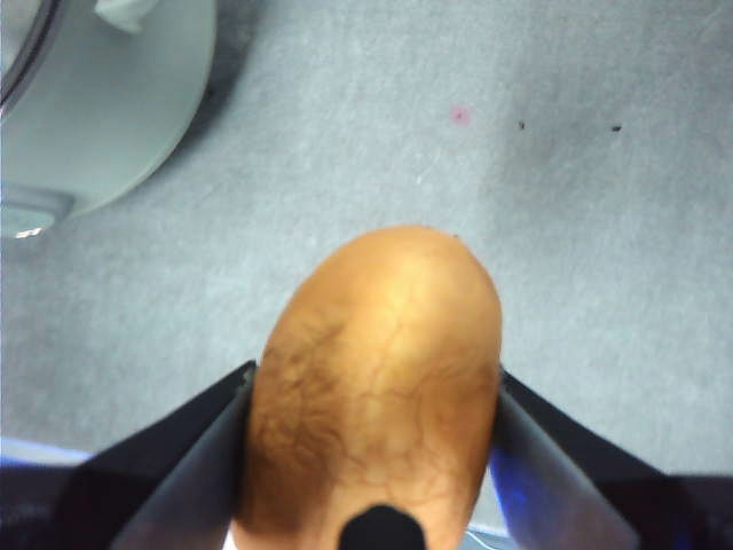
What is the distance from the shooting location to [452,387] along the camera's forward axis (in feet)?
0.31

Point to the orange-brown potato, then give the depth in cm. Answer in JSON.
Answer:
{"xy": [378, 332], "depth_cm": 9.3}

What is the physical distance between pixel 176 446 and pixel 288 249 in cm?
25.4

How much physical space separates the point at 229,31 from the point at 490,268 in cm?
22.4

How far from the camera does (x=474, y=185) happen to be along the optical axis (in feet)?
1.03

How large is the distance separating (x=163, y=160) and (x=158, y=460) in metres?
0.27

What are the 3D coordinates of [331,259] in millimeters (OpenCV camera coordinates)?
(-10, -3, 112)

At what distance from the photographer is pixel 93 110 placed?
9.57 inches

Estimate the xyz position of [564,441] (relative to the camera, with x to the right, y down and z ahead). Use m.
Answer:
(0.033, 0.030, 0.091)

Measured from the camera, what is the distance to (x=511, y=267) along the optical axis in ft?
1.03

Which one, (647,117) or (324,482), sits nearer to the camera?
(324,482)

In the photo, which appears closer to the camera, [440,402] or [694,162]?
[440,402]

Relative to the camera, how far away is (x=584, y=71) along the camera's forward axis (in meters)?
0.30

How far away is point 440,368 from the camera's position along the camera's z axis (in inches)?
3.69

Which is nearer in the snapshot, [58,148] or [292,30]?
[58,148]

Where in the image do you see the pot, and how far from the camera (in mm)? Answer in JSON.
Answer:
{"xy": [104, 103], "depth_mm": 246}

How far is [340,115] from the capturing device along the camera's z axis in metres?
0.33

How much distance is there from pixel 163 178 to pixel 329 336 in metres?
0.29

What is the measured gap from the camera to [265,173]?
1.096ft
